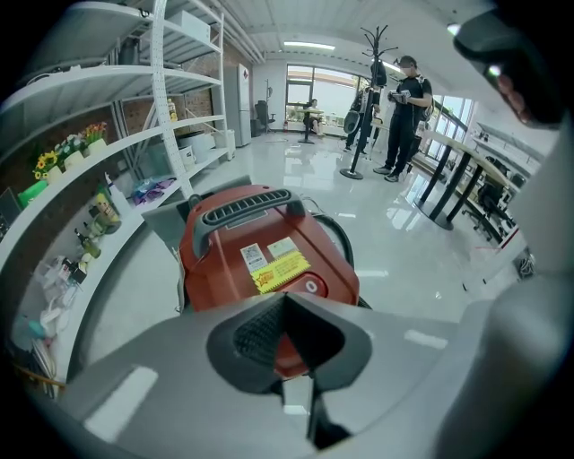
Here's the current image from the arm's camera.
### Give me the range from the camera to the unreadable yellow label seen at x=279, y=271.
127 millimeters

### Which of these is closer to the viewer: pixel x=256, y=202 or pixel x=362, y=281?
pixel x=256, y=202

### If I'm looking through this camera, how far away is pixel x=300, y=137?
3294 millimeters

